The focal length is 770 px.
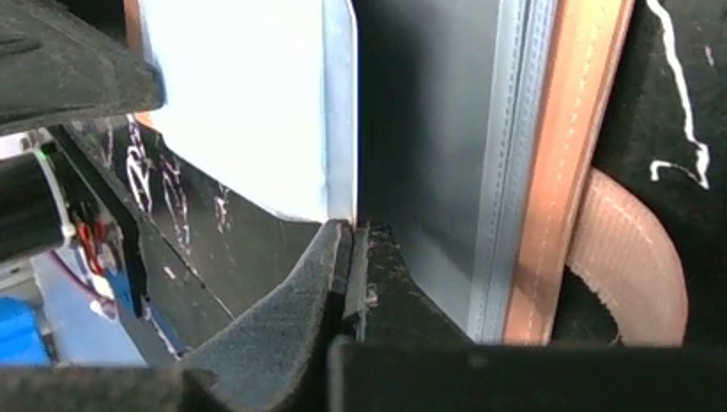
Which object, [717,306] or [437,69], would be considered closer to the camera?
[717,306]

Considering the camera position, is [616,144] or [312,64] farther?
[312,64]

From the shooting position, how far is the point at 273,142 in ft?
0.632

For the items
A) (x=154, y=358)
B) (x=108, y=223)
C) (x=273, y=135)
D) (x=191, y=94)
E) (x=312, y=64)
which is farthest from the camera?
(x=154, y=358)

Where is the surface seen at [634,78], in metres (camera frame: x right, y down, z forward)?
(0.042, -0.020, 0.117)

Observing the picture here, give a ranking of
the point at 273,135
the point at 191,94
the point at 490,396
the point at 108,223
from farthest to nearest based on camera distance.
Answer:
1. the point at 108,223
2. the point at 191,94
3. the point at 273,135
4. the point at 490,396

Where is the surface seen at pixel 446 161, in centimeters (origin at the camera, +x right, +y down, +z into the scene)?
(1.6, -0.9, 14.9)

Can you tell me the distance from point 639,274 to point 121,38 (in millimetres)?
184

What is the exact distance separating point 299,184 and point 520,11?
0.283ft

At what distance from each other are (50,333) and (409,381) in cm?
88.5

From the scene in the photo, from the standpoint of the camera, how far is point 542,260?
0.455 feet

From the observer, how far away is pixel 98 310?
55.1cm

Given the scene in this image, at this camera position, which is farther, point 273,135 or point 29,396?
point 273,135

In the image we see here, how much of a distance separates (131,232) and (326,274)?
324 mm

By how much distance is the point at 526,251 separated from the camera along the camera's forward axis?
0.141 m

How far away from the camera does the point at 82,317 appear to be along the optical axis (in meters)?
0.629

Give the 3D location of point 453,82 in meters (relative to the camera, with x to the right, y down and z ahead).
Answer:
(0.017, -0.023, 0.138)

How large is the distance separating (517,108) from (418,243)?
0.048 meters

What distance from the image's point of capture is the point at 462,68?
0.135 m

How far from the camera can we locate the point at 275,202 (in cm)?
20.3

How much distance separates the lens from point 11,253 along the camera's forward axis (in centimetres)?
45.5

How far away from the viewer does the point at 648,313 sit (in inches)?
4.99

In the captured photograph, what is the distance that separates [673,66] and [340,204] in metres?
0.090
